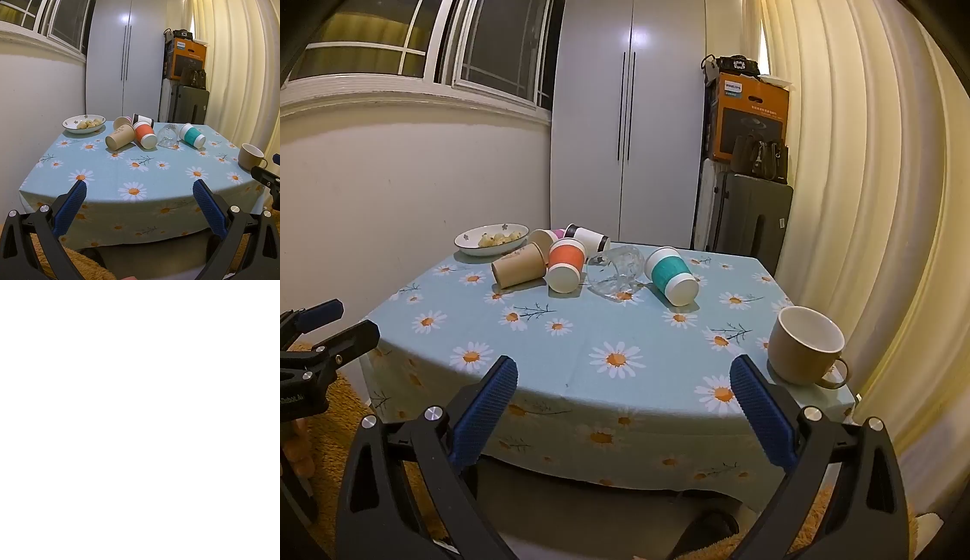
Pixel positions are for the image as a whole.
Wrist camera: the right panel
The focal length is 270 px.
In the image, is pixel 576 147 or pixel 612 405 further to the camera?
pixel 576 147

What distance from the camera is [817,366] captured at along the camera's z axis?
0.23 meters

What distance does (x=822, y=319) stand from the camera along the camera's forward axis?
28.3cm

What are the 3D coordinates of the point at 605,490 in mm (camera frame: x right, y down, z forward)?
(-38, 481, 491)

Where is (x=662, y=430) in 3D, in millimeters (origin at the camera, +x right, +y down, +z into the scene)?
(44, 153, 252)

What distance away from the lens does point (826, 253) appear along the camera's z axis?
0.89 metres

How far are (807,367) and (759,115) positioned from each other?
1.46 meters

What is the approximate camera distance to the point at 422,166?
641 millimetres

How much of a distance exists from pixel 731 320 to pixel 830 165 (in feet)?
3.37

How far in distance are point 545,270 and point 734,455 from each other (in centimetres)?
42.8

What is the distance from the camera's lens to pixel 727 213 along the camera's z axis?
1.22 m

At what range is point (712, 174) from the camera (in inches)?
55.68

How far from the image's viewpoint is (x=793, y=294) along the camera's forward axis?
1164 millimetres

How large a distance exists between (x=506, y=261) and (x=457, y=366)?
0.707 feet

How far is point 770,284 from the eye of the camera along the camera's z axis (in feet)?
1.73

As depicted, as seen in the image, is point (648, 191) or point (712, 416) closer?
point (712, 416)

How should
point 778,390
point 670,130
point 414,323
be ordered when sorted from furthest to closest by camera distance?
point 670,130 > point 414,323 > point 778,390
